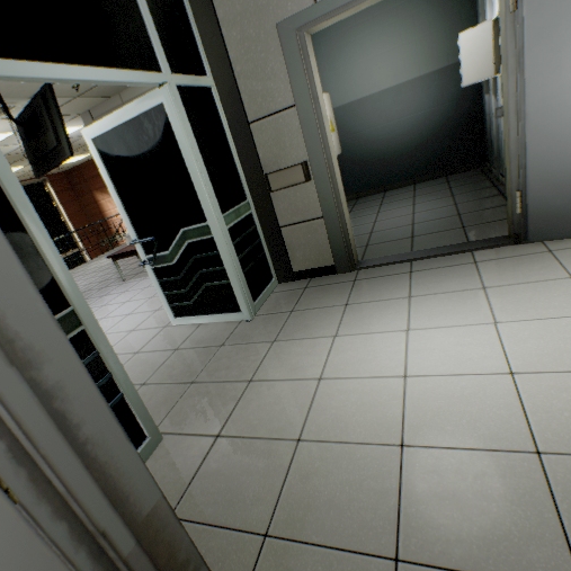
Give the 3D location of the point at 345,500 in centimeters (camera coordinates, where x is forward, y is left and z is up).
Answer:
(143, -24, -89)

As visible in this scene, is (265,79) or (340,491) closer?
(340,491)

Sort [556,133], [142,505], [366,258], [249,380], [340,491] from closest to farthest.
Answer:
[142,505] → [340,491] → [249,380] → [556,133] → [366,258]

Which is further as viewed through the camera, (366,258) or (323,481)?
(366,258)

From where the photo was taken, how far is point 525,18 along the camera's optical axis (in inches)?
102

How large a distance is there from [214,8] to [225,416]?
3260 mm

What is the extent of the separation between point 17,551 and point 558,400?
1974mm

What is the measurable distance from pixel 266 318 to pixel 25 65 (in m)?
2.33

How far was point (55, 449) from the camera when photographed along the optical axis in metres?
0.65

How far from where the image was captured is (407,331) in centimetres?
246

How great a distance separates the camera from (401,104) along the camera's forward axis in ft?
20.8

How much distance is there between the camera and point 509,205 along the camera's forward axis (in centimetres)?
319

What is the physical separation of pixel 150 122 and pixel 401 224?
3.18 m

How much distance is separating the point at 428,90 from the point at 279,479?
21.2ft

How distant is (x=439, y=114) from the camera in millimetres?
6255

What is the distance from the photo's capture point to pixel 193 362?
9.55 ft

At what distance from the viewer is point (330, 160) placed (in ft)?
11.1

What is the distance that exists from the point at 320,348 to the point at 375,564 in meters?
1.47

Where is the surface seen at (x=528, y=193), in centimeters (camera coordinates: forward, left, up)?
(298, -186, 69)

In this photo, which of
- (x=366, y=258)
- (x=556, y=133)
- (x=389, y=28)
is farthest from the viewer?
(x=389, y=28)

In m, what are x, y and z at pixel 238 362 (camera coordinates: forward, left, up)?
(2.71, 0.37, -0.60)

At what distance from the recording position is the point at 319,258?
150 inches

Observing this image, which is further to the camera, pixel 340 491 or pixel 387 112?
pixel 387 112
